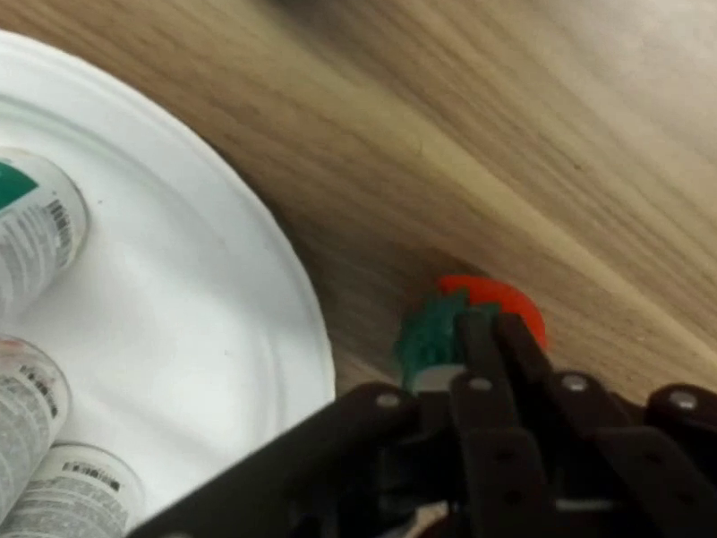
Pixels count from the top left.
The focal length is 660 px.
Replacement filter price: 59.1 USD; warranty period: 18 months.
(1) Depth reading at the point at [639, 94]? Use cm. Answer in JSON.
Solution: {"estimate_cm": 18.8}
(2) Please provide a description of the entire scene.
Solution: A dark robotic gripper reaches in from the lower right towards a red object with a green, leafy-looking top, which resembles a toy strawberry. To the left, a round white plate holds several cylindrical containers with printed labels and barcodes. Everything rests on a surface with a brown wood grain.
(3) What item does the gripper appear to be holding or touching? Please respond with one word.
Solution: Strawberry
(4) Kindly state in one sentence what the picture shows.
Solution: The picture shows a dark gripper at a red and green strawberry-like object on a wood-grain surface, beside a white plate bearing labelled cylindrical containers.
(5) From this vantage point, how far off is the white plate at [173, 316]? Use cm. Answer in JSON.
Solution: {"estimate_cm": 21.3}
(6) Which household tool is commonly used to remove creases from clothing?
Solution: An iron
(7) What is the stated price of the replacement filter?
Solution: 59.1 USD
